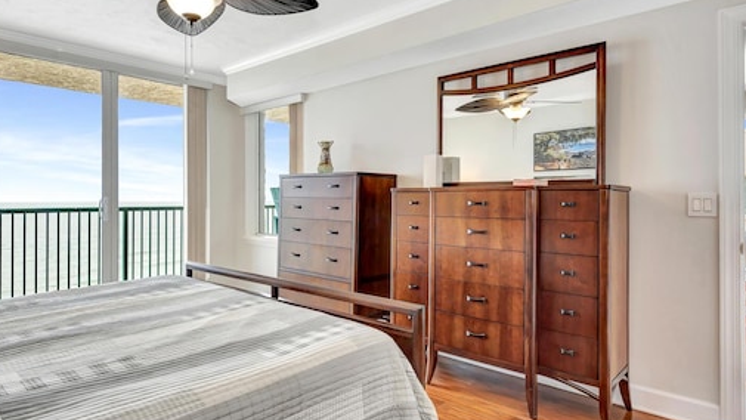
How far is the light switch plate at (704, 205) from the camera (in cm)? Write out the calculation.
Edges: (687, 205), (717, 205)
True span ≈ 15.5 cm
Span in the image = 717 − 687 = 30 px
Focal length ≈ 450 px
Distance from the camera = focal length × true span / span in the image = 450 × 15.5 / 30 = 232.5 cm
